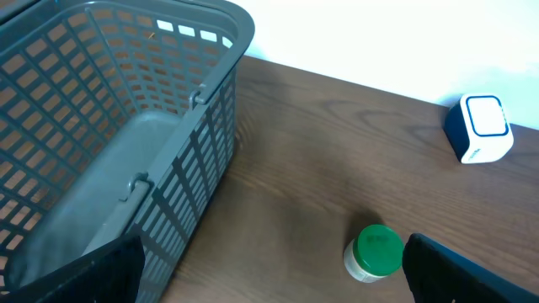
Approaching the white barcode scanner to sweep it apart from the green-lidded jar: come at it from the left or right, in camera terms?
left

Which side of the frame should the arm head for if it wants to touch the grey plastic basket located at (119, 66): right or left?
left

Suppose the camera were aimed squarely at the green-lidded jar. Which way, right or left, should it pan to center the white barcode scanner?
right

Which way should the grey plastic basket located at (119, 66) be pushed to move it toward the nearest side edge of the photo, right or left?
left

